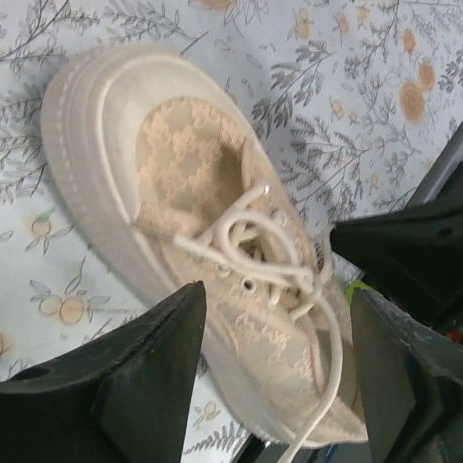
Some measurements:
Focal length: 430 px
<question>lateral offset of the shoe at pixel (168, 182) from the end effector's fingertips. In cm, please.</question>
<answer>5.1 cm left.</answer>
<question>find the forward offset of the shoe from the fingertips along the gripper's axis
In cm, please.</question>
<answer>Something like 6.7 cm.</answer>
